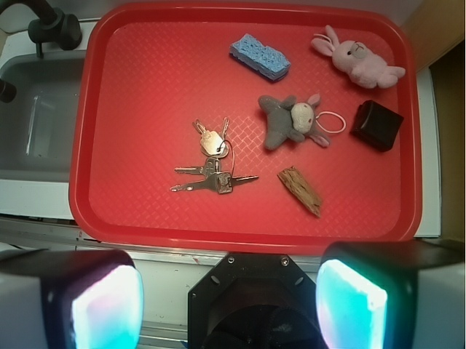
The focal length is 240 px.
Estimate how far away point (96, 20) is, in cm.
32.9
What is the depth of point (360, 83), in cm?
27.2
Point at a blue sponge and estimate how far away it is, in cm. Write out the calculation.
Position in the image: (260, 59)
Opposite edges: (236, 41), (286, 73)
Span in the image = √((286 - 236)² + (73 - 41)²) = 59 px
True span ≈ 7.3 cm
Distance = focal length · true span / span in the image = 240 · 7.3 / 59 = 29.7 cm
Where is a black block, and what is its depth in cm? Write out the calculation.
Position in the image: (376, 126)
Opposite edges: (356, 115), (395, 136)
Span in the image = √((395 - 356)² + (136 - 115)²) = 44 px
True span ≈ 5.0 cm
Distance = focal length · true span / span in the image = 240 · 5.0 / 44 = 27.3 cm
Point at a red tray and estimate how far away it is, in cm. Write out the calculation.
Position in the image: (146, 109)
Opposite edges: (77, 121), (419, 134)
Span in the image = √((419 - 77)² + (134 - 121)²) = 342 px
True span ≈ 41.4 cm
Distance = focal length · true span / span in the image = 240 · 41.4 / 342 = 29.1 cm
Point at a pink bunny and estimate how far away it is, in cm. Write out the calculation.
Position in the image: (356, 61)
Opposite edges: (347, 74), (365, 45)
Span in the image = √((365 - 347)² + (74 - 45)²) = 34 px
True span ≈ 3.8 cm
Distance = focal length · true span / span in the image = 240 · 3.8 / 34 = 26.8 cm
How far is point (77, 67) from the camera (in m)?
0.319
